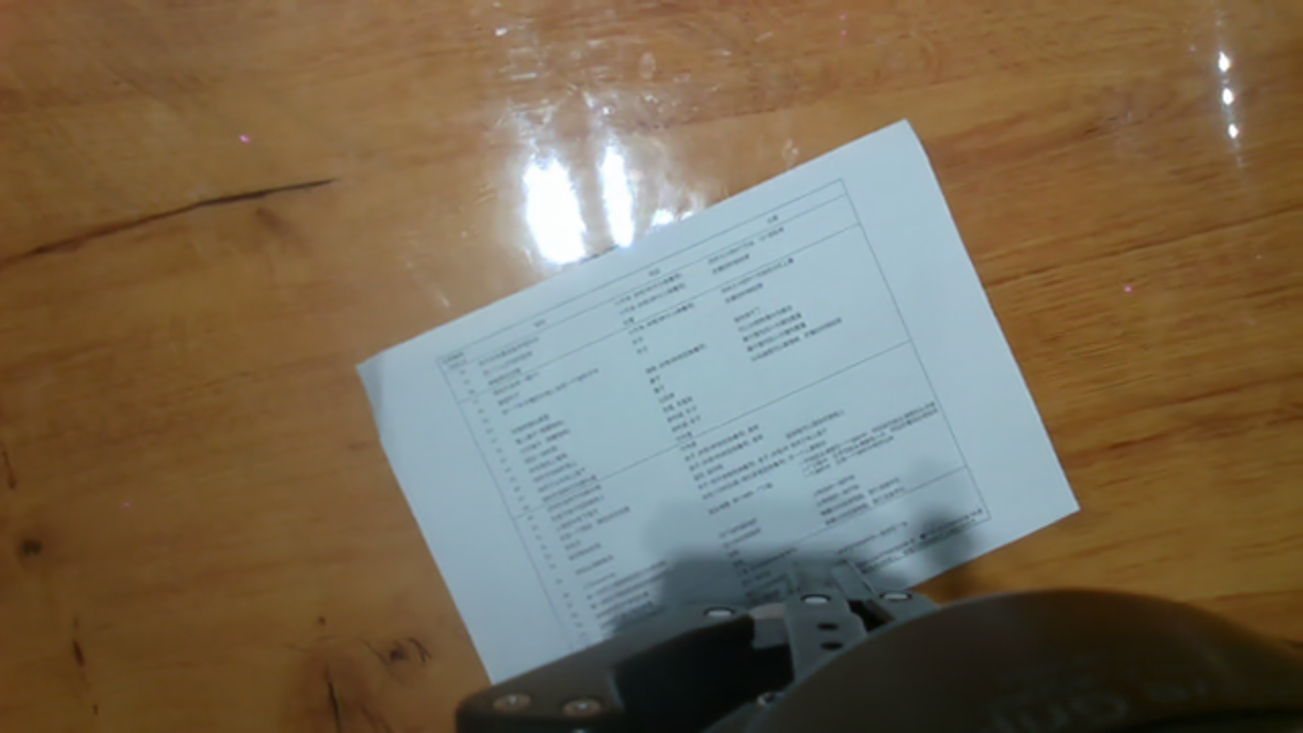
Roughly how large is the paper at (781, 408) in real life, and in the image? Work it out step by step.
Physical span ≈ 29.9 cm
Opposite edges: (437, 561), (993, 314)
Span in pixels = √((993 − 437)² + (561 − 314)²) = 608 px
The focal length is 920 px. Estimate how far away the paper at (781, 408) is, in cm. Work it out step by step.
Depth = focal length × physical span ÷ span in pixels = 920 × 29.9 ÷ 608 = 45.2 cm
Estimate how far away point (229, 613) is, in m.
0.448
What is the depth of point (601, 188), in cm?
44.9
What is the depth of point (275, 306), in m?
0.445
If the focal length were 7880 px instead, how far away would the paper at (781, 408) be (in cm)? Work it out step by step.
Depth = focal length × physical span ÷ span in pixels = 7880 × 29.9 ÷ 608 = 387.5 cm
